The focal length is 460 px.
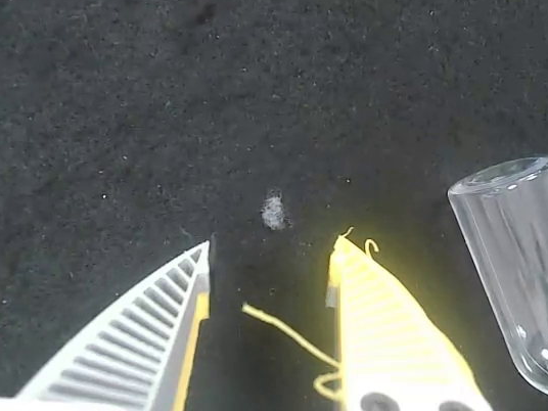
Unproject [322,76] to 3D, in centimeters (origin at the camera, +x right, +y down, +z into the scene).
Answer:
(1.9, -5.1, 18.3)

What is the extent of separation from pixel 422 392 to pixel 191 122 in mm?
121

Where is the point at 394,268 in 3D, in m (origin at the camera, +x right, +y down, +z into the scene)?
(0.049, 0.026, 0.191)

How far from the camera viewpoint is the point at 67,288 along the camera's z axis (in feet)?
0.512

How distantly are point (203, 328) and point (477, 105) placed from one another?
0.148 m

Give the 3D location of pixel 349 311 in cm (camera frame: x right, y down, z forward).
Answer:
(1.7, 2.4, 10.9)

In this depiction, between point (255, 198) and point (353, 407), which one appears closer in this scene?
point (353, 407)

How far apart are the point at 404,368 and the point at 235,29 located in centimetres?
13.5

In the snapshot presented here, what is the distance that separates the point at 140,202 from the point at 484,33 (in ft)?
0.539

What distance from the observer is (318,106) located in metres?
0.183

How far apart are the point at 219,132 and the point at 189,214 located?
32mm

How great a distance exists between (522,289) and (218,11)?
15.9 centimetres

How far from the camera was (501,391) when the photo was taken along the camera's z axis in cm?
20.6

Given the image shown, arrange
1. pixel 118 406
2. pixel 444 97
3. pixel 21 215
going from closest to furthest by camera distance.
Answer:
1. pixel 118 406
2. pixel 21 215
3. pixel 444 97

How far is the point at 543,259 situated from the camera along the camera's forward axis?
0.587 feet

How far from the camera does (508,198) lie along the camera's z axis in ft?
0.562

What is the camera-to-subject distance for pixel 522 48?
0.212 m

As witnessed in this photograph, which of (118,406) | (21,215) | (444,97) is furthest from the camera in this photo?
(444,97)

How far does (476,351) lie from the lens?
7.97 inches

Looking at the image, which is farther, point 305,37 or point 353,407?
point 305,37

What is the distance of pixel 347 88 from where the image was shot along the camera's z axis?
0.186 m

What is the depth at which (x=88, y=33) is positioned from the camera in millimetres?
160

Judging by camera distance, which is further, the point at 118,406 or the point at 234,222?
the point at 234,222
